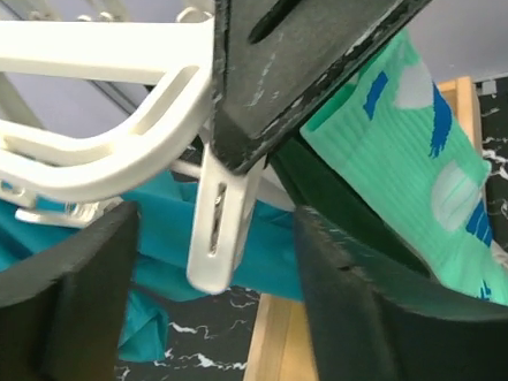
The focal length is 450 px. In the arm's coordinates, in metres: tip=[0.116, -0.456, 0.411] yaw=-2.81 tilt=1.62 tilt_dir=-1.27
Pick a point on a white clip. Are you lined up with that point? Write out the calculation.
White clip: pixel (220, 226)
Where the gripper would land, going straight down: below the picture
Offset right in the picture ≈ 0.005 m
Offset up in the picture ≈ -0.008 m, after correcting for the viewing angle (in raw pixels, the point is above the landing spot)
Picture right, in the arm's axes = (cos(yaw), sin(yaw)) = (cos(-2.81), sin(-2.81)) = (-0.946, -0.326)
Picture up, in the arm's axes = (-sin(yaw), cos(yaw)) = (0.326, -0.946)
Move = offset right × picture right + offset up × picture up = 0.005 × (-0.946, -0.326) + (-0.008) × (0.326, -0.946) = (-0.007, 0.006) m
New position = tip + move = (0.116, -0.456) + (-0.007, 0.006) = (0.109, -0.450) m
Length of the move = √((-0.007)² + 0.006²) = 0.009 m
Lined up (within 0.02 m)? 0.009 < 0.02, so yes
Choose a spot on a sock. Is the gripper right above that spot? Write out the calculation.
Sock: pixel (416, 168)
Where the gripper would land, going straight down: below the picture
Offset right in the picture ≈ 0.054 m
Offset up in the picture ≈ 0.096 m
Picture right, in the arm's axes = (cos(yaw), sin(yaw)) = (cos(-2.81), sin(-2.81)) = (-0.946, -0.326)
Picture up, in the arm's axes = (-sin(yaw), cos(yaw)) = (0.326, -0.946)
Move = offset right × picture right + offset up × picture up = 0.054 × (-0.946, -0.326) + 0.096 × (0.326, -0.946) = (-0.020, -0.108) m
New position = tip + move = (0.116, -0.456) + (-0.020, -0.108) = (0.096, -0.564) m
Length of the move = √((-0.020)² + (-0.108)²) = 0.110 m
Lined up (within 0.02 m)? 0.110 ≥ 0.02, so no
